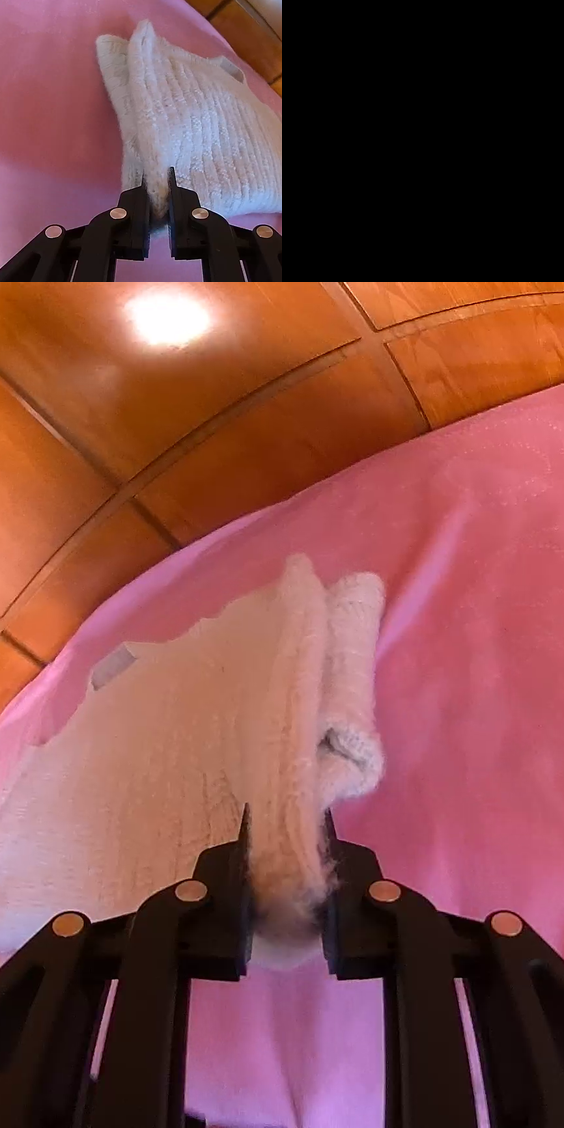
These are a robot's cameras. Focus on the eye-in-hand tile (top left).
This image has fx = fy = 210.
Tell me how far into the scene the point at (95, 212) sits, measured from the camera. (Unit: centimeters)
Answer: About 13.6 centimeters
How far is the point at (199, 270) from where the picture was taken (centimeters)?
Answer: About 15.6 centimeters
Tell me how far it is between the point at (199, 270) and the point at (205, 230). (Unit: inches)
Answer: About 4.7 inches
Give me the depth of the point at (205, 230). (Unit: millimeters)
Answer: About 72 millimeters
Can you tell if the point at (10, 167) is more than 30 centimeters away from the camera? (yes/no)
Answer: No
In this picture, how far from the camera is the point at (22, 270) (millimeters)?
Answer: About 52 millimeters
